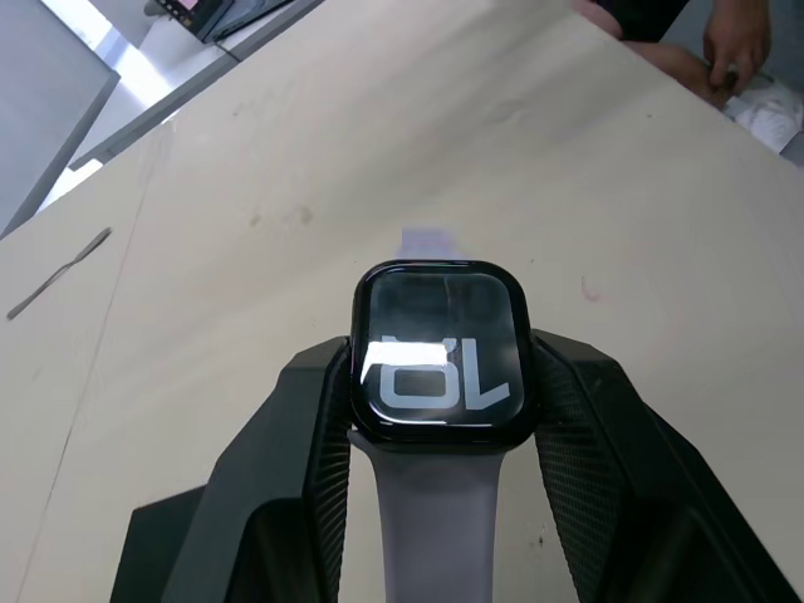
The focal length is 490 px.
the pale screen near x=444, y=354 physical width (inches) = 1.1
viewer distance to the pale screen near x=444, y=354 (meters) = 0.088
